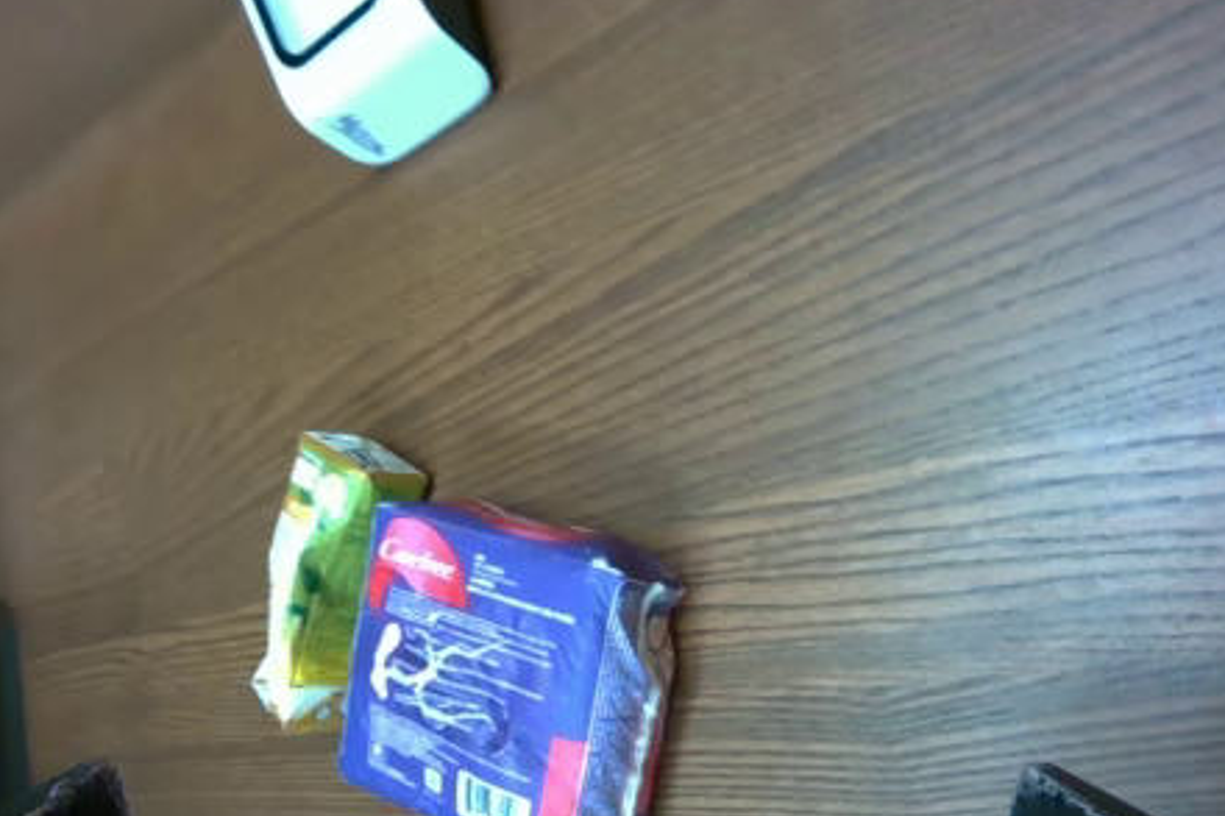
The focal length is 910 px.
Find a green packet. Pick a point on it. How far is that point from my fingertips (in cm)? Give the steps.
Where the fingertips would meet: at (560, 812), depth ≈ 9.5 cm
Green packet: at (352, 474), depth ≈ 40.6 cm
Forward = object depth - fingertip depth = 40.6 - 9.5 = 31.1 cm
Right of the fingertips ≈ -9.4 cm
Down from the fingertips ≈ -3.7 cm
Straight-line distance = √(forward² + right² + down²) = √(31.1² + (-9.4)² + (-3.7)²) = 32.7 cm
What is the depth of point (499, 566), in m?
0.331
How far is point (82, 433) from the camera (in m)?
0.633
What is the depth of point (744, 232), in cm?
34.9
